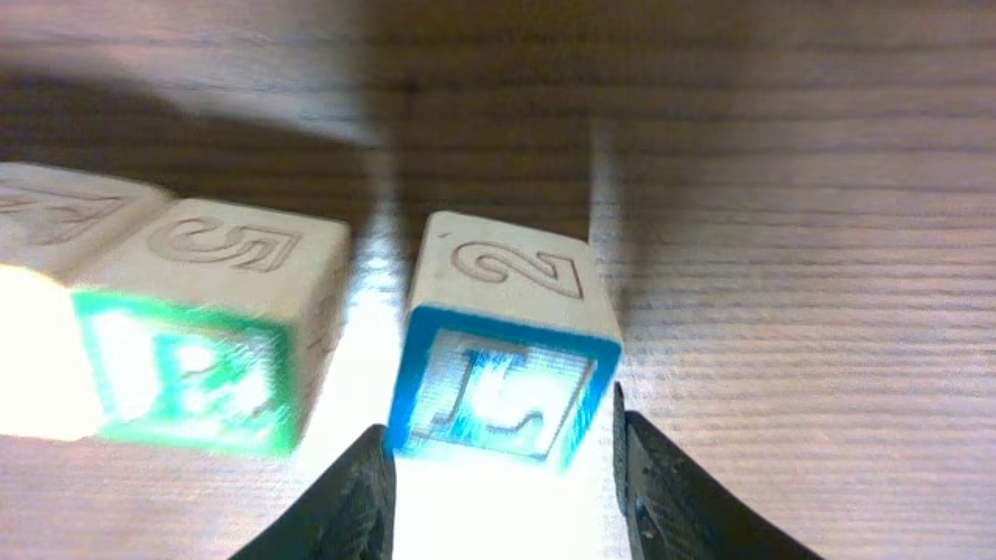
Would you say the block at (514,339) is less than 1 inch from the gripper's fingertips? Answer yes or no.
No
